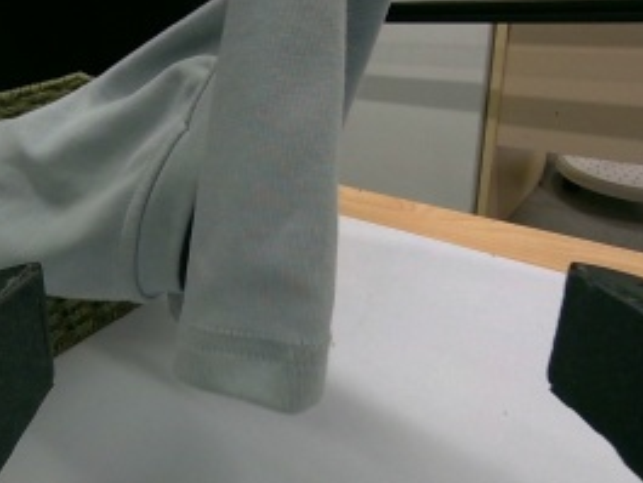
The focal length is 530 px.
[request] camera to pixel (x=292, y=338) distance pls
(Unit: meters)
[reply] roughly 0.134 m
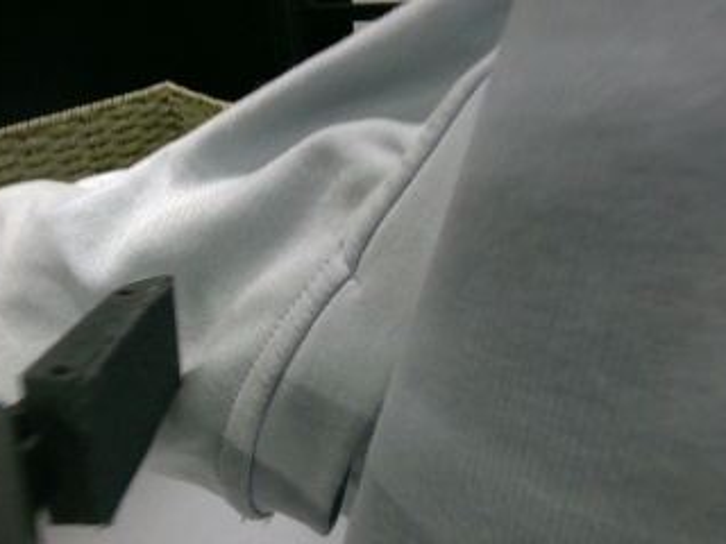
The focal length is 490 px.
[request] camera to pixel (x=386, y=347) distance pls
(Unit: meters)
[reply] roughly 0.071 m
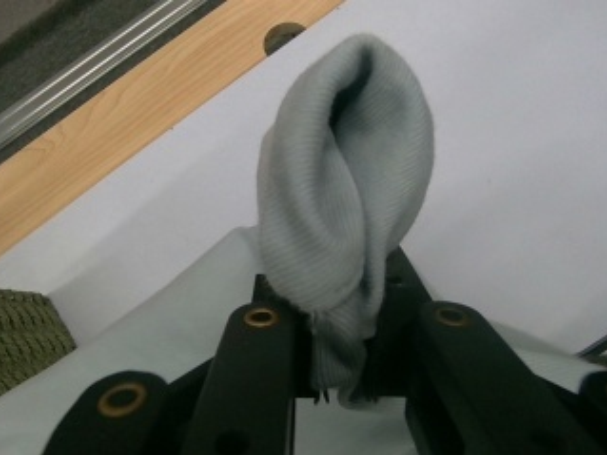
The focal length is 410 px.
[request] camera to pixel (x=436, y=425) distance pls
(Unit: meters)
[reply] roughly 0.066 m
